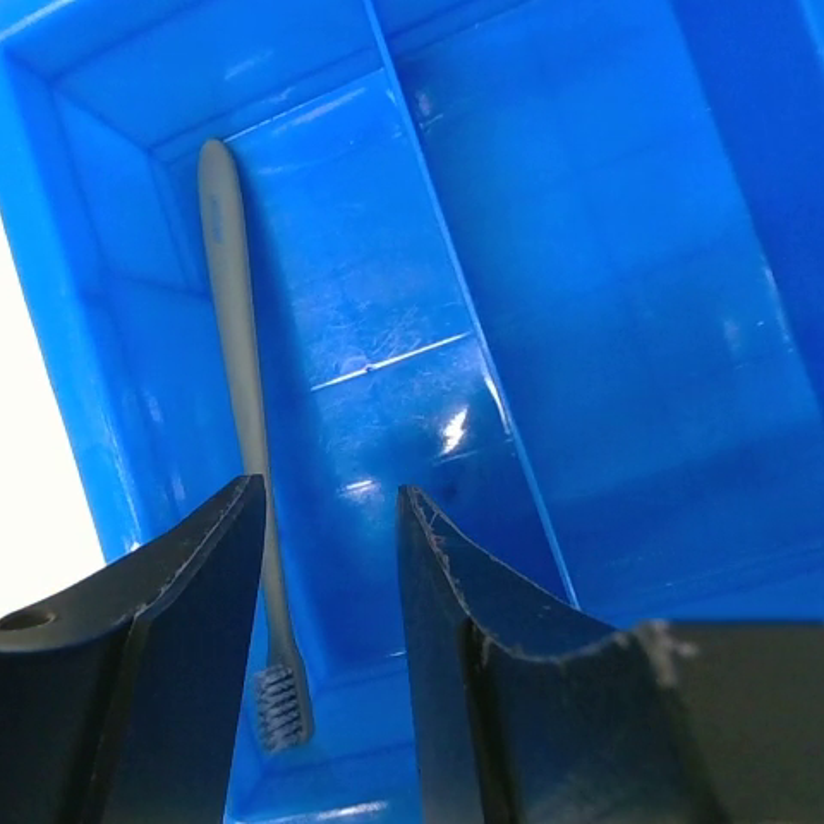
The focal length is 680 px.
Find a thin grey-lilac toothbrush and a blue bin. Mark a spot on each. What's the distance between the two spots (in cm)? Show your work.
Thin grey-lilac toothbrush: at (237, 344), depth ≈ 20.0 cm
Blue bin: at (629, 311), depth ≈ 19.8 cm
Gap in the image plane ≈ 11.6 cm
Depth gap = 20.0 − 19.8 = 0.2 cm
Straight-line distance = √(gap in the image plane² + depth gap²) = √(11.6² + 0.2²) = 11.6 cm
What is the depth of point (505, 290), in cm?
20.6
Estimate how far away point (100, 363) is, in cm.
15.1
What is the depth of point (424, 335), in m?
0.21
